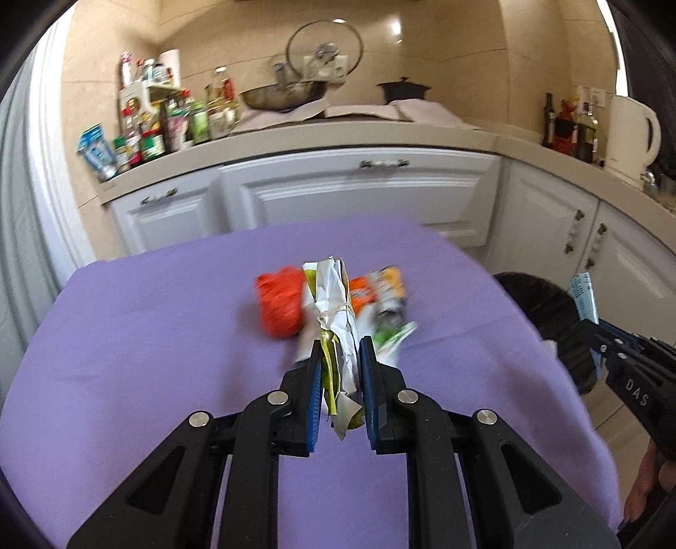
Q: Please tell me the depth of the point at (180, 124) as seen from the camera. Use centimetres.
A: 56.7 cm
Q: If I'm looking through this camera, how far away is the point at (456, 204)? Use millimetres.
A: 666 mm
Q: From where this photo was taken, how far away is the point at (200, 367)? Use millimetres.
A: 204 mm
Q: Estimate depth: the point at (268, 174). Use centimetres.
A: 53.5 cm
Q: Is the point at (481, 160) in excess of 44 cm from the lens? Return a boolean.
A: true
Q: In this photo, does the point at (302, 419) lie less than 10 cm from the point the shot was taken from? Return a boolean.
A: true
